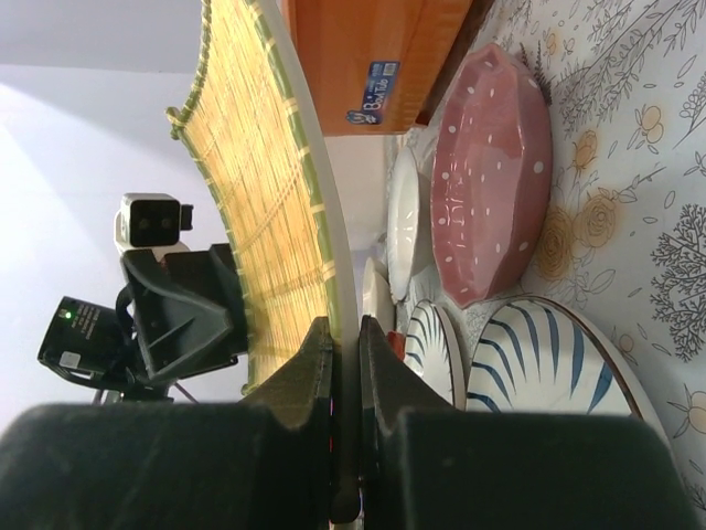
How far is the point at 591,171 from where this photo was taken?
0.720 ft

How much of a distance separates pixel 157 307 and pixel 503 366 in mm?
247

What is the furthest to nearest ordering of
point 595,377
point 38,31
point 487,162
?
point 38,31
point 487,162
point 595,377

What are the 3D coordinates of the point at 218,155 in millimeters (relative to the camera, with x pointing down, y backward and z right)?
(-64, -243, -76)

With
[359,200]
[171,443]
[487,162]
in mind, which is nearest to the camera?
[171,443]

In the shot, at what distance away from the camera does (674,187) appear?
6.63 inches

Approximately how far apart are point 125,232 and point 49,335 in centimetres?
10.0

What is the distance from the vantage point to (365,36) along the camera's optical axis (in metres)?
0.365

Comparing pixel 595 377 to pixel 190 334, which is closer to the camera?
pixel 595 377

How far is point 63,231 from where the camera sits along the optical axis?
968 millimetres

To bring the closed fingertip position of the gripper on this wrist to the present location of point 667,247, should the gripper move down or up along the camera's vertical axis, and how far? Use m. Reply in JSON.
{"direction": "up", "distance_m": 0.028}

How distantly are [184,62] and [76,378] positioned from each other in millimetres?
816

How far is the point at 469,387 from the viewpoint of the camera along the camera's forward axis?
0.334 m

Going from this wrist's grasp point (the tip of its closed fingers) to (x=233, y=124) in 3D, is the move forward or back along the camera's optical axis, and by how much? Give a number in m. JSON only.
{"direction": "forward", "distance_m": 0.059}

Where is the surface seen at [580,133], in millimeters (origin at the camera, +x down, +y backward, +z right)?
(-73, -230, 122)

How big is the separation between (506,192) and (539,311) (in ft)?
0.299

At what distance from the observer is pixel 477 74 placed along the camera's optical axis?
33.8 cm

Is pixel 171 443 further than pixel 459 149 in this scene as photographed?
No

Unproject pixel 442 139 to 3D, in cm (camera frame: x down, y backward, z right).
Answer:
(-12.3, -41.0, 8.5)

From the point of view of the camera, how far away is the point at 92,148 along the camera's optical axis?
3.207 ft

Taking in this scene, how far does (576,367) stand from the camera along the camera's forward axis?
0.215m

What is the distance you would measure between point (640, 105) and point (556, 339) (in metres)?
0.120

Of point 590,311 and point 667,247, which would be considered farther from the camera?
point 590,311

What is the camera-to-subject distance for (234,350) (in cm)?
33.8

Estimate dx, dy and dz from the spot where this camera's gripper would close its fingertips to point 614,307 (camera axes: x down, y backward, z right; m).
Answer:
(-0.002, -0.052, 0.124)

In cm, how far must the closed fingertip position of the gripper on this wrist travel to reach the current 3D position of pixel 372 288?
62.0

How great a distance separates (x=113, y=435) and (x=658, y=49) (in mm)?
230
